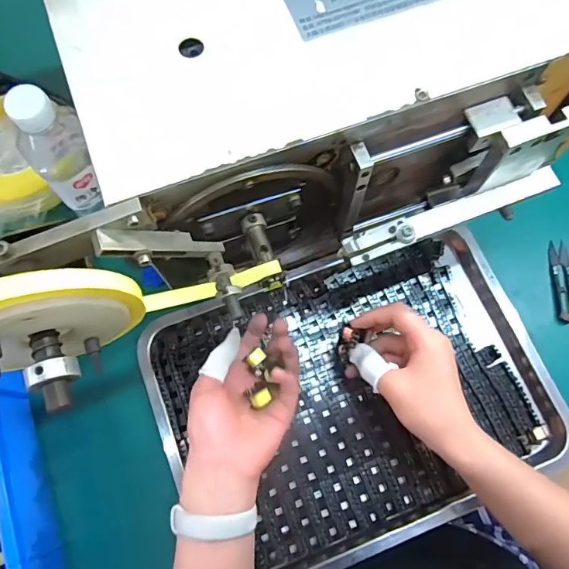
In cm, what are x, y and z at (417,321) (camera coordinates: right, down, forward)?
(11.1, 3.2, 38.0)

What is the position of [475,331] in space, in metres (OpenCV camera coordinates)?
(0.212, 0.053, 0.505)

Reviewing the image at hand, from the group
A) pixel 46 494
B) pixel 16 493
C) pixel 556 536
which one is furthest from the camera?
pixel 46 494

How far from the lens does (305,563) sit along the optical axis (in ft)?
1.468

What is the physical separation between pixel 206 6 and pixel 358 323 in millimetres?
272

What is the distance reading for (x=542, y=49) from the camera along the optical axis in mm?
333

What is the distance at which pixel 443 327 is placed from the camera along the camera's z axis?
49.8cm

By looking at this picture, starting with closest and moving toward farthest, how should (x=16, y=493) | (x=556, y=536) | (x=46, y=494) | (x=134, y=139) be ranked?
(x=134, y=139), (x=556, y=536), (x=16, y=493), (x=46, y=494)

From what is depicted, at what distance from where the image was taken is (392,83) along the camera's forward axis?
32.2 cm

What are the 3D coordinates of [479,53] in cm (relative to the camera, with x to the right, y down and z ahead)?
(13.8, -16.1, 33.1)

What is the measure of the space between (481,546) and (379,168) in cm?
41.6

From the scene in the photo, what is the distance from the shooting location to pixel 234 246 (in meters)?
0.403

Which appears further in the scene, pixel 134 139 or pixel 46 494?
pixel 46 494

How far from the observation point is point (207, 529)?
0.347 metres

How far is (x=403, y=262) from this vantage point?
1.709 ft

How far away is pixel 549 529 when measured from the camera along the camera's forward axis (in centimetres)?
34.9

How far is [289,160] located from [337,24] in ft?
0.350

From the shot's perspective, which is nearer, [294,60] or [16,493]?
[294,60]

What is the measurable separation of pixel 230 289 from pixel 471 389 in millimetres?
293

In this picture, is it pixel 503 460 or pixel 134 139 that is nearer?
pixel 134 139

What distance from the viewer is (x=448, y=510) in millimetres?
441

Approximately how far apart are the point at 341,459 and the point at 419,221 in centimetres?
24.8

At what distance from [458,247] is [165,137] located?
35.5cm
